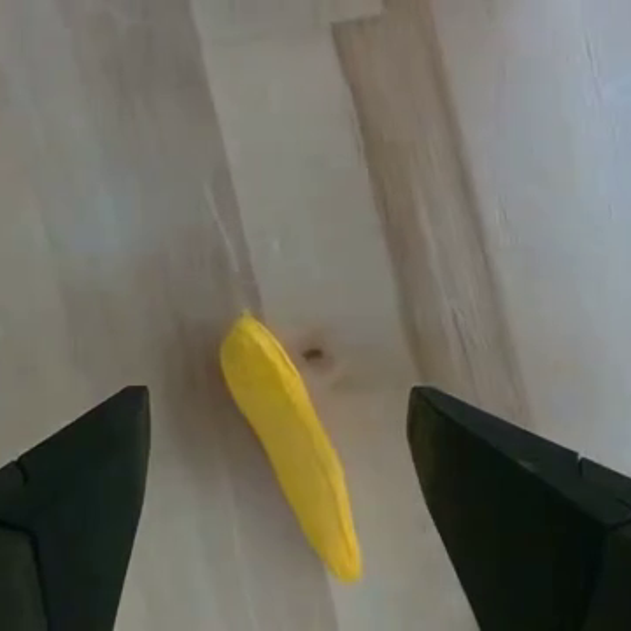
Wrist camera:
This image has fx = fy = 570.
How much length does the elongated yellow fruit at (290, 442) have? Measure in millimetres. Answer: I make the elongated yellow fruit at (290, 442) about 63 mm.
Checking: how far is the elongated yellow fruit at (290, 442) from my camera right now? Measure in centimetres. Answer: Roughly 12.3 cm from the viewpoint.
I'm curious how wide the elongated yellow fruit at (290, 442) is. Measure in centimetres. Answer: 1.4 cm, roughly.
